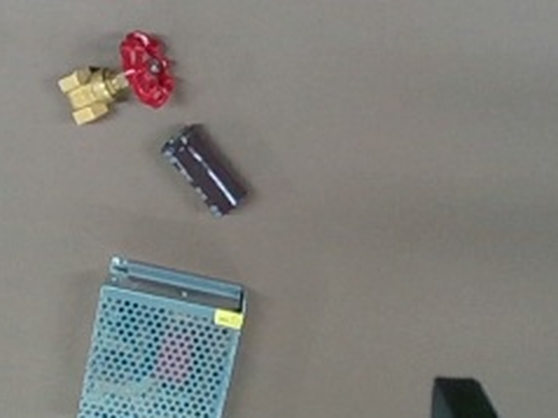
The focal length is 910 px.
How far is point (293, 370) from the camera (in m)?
0.657
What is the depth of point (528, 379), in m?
0.650
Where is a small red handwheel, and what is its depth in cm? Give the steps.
Location: (143, 52)
Opposite edges: (130, 33), (164, 102)
Size in pixels = √((164 - 130)² + (102 - 33)²) = 77 px
Physical size ≈ 5.0 cm
Depth = focal length · physical size / size in pixels = 910 · 5.0 / 77 = 59.1 cm
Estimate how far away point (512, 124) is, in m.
0.623
